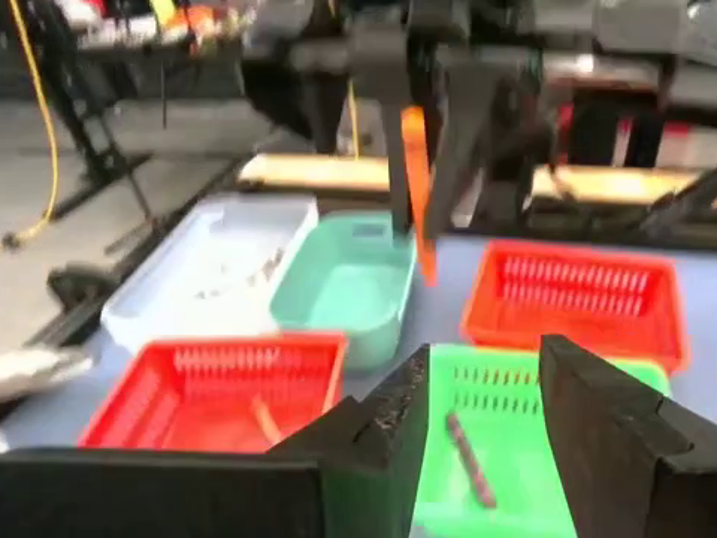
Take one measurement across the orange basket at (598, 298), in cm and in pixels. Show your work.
Actual size ≈ 15.1 cm
Edges: (475, 288), (681, 318)
Apparent size = √((681 − 475)² + (318 − 288)²) = 208 px
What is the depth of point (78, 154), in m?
2.70
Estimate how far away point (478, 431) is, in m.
0.34
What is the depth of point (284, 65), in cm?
23.5
